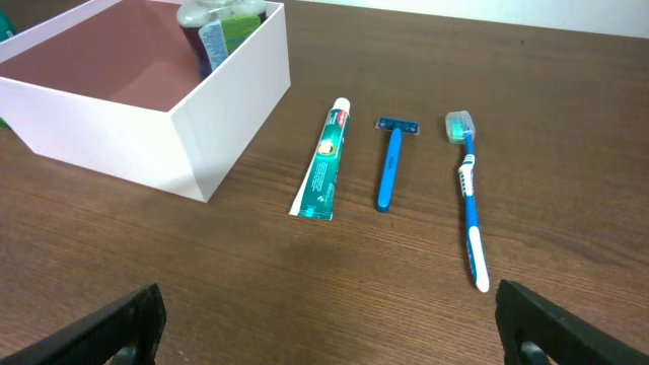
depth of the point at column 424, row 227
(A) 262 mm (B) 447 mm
(A) 262 mm
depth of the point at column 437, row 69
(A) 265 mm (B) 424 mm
(B) 424 mm
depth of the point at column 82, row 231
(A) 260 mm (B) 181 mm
(A) 260 mm
